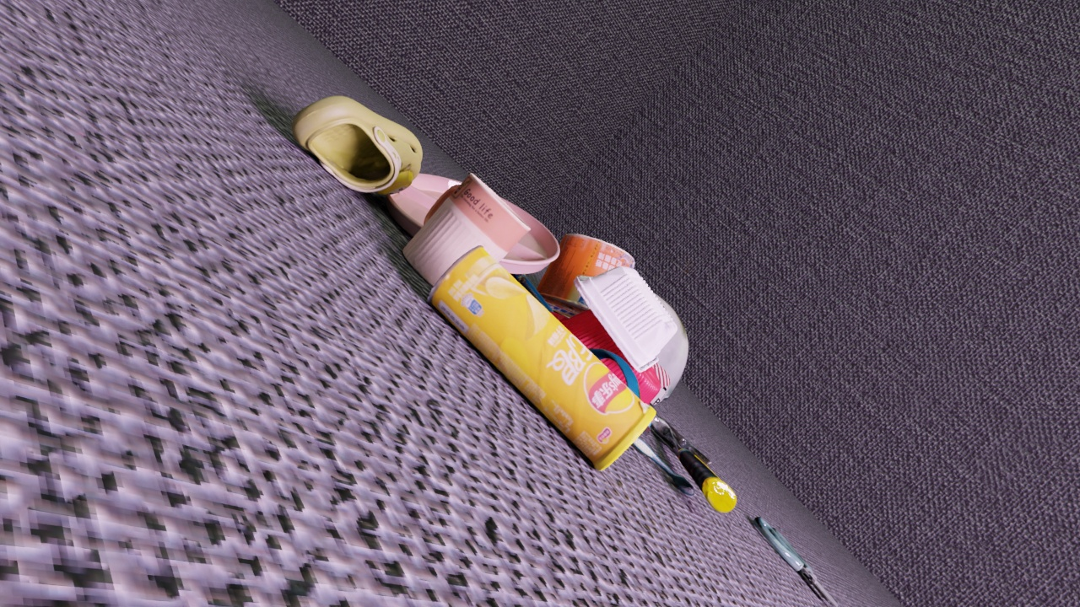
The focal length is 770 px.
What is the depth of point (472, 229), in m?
0.753
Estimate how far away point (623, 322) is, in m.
0.935
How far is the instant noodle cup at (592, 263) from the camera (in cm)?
121.0
